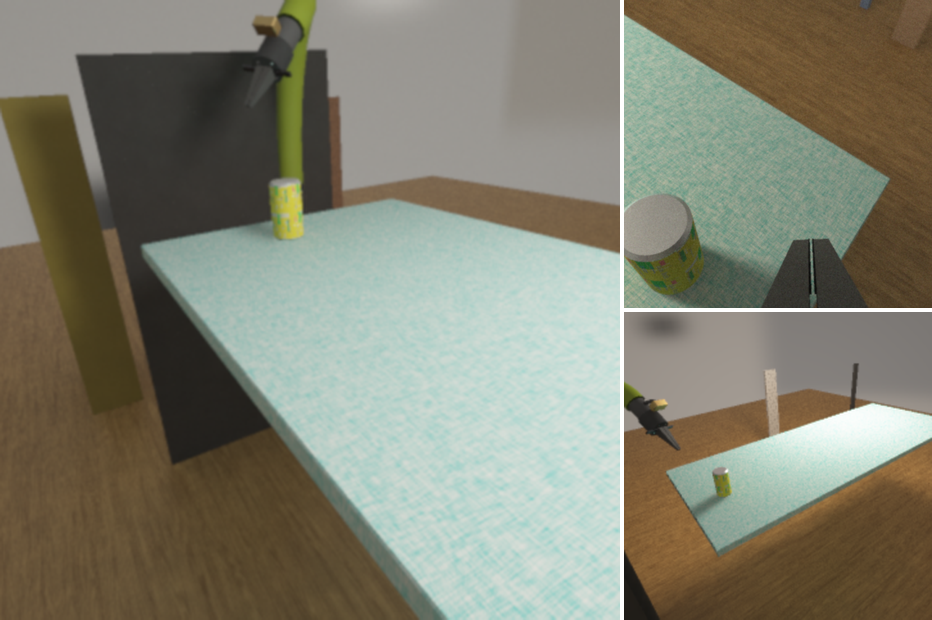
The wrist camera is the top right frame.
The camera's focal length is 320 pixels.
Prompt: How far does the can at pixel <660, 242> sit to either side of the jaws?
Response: left 12.9 cm

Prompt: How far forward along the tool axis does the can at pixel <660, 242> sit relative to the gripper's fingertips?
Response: approx. 12.5 cm

